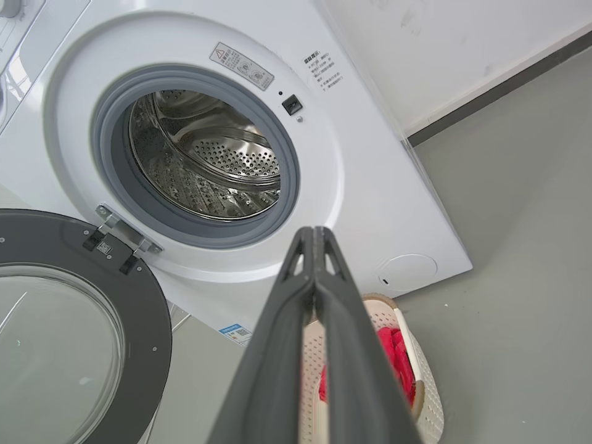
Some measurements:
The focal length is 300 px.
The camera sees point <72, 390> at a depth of 19 inches.
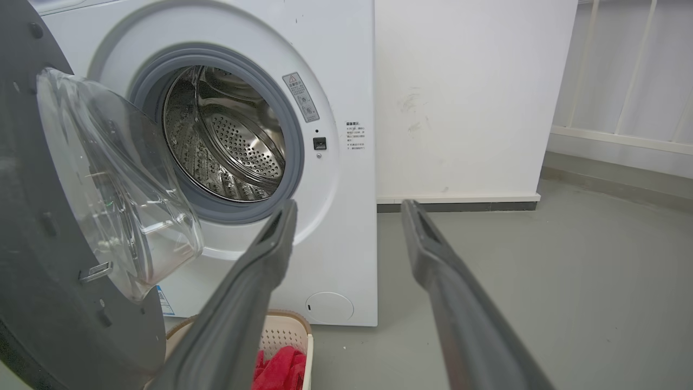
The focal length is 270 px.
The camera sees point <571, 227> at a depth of 39 inches.
